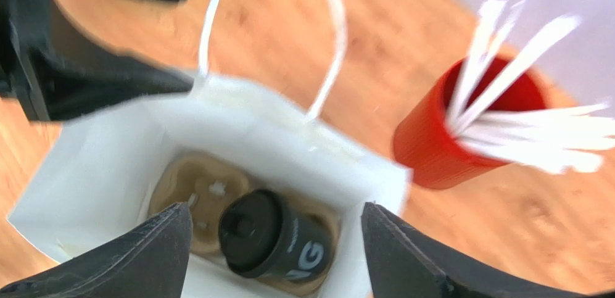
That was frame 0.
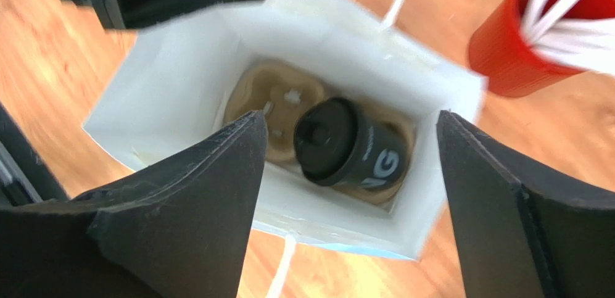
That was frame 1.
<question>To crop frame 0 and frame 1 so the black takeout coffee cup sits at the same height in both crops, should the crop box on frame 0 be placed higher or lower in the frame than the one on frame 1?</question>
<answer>lower</answer>
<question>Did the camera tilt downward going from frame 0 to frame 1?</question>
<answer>yes</answer>
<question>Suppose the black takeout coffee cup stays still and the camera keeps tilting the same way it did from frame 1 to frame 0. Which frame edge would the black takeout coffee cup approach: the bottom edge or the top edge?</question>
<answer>the bottom edge</answer>
